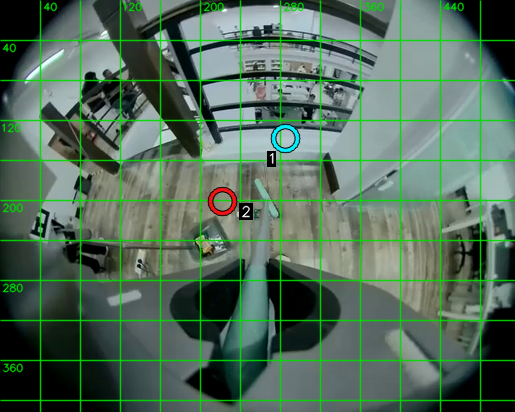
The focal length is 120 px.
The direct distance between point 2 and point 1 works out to 70 centimeters.
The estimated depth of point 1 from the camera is 90 centimeters.
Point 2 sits 85 centimeters from the camera.
